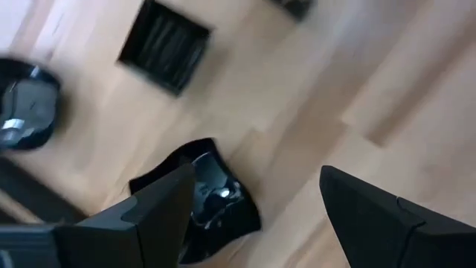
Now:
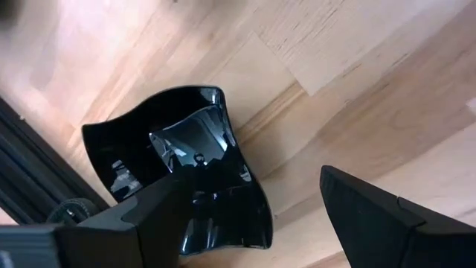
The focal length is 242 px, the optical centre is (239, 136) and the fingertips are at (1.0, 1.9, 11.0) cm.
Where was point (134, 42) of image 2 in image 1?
[150, 128]
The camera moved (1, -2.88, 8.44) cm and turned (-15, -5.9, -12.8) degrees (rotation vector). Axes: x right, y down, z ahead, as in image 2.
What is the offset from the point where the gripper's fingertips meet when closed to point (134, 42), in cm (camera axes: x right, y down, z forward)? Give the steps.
In image 1: (150, 128)
Lens distortion: small
With the camera's turn undone = (150, 128) rotated by (15, 5.9, 12.8) degrees = (185, 47)
Shift in x = 185 - 134 = 51 px
Pixels from centre = 185 - 239 = -54 px
Depth = (focal length * move right - pixels from centre * move ahead) / shift = (242 * 1 - (-54) * 8.44) / 51 = (242 - (-455.76)) / 51 = 697.76 / 51 = 13.7 cm
Right of the camera = (x - centre x) * depth / focal length = (134 - 239) * 13.7 / 242 = -5.9 cm
Down from the camera = (y - centre y) * depth / focal length = (42 - 136) * 13.7 / 242 = -5.3 cm
From the fingertips = (right, down, depth) - fingertips = (-5.9, -5.3, 13.7) - (1.0, 1.9, 11.0) = (-6.9, -7.2, 2.7) cm
If I closed now, would that point be between the fingertips? no
